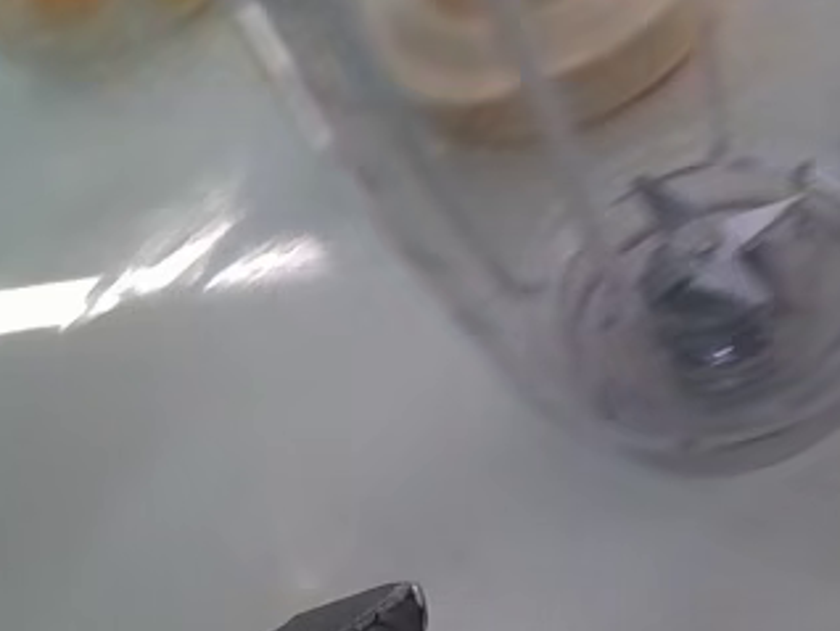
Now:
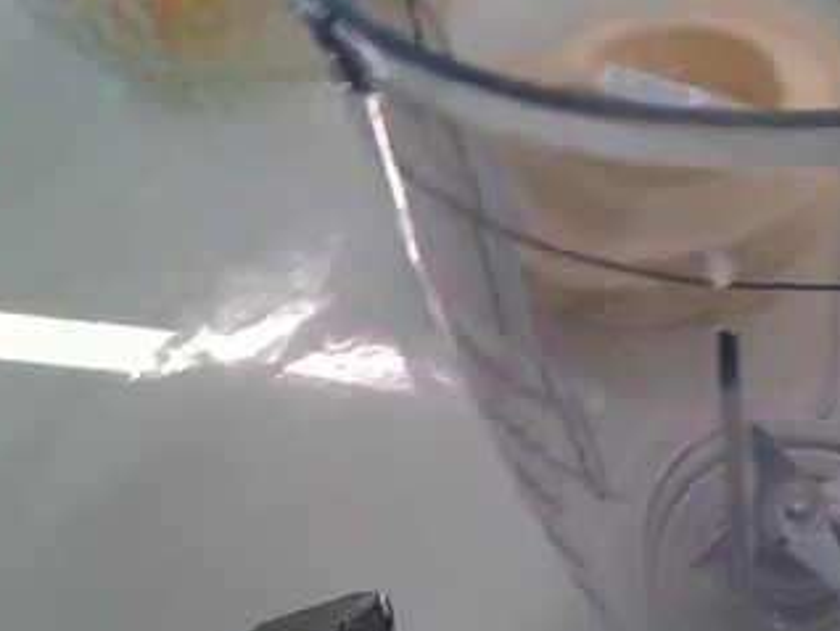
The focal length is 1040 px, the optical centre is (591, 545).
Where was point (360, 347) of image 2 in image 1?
[279, 245]
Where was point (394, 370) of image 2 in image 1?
[315, 256]
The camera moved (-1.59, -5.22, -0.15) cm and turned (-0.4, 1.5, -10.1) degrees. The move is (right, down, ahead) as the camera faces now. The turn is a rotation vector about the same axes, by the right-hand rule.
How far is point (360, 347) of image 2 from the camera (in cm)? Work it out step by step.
Same point in image 1: (279, 245)
Lens distortion: small
Without the rotation = (279, 245) rotated by (0.4, -1.5, 10.1) degrees = (307, 182)
Parallax in y = 182 - 347 = -165 px
Pixels from centre = 182 - 545 = -363 px
Depth = (focal length * move down - pixels from centre * move ahead) / parallax = (1040 * (-5.22) - (-363) * (-0.15)) / (-165) = (-5428.8 - 54.45) / (-165) = -5483.25 / (-165) = 33.2 cm
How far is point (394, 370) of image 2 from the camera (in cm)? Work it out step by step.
Same point in image 1: (315, 256)
Lens distortion: small
Without the rotation = (315, 256) rotated by (0.4, -1.5, 10.1) degrees = (341, 199)
Parallax in y = 199 - 370 = -171 px
Pixels from centre = 199 - 545 = -346 px
Depth = (focal length * move down - pixels from centre * move ahead) / parallax = (1040 * (-5.22) - (-346) * (-0.15)) / (-171) = (-5428.8 - 51.9) / (-171) = -5480.7 / (-171) = 32.1 cm
